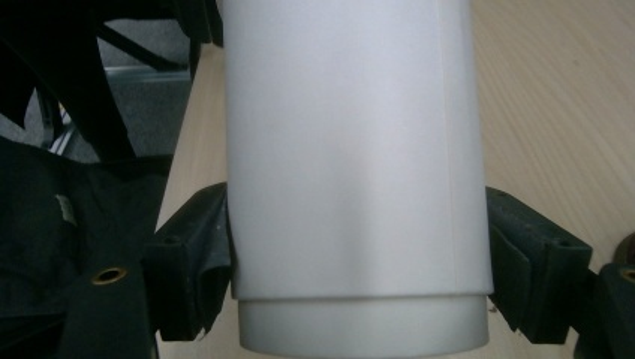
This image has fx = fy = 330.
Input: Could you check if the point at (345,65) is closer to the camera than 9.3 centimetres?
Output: yes
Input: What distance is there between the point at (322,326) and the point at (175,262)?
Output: Estimated: 3.1 centimetres.
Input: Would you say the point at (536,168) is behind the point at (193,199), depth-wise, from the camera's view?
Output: yes
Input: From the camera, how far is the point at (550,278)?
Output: Somewhere near 6.5 centimetres.
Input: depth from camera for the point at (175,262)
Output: About 6.2 centimetres from the camera.
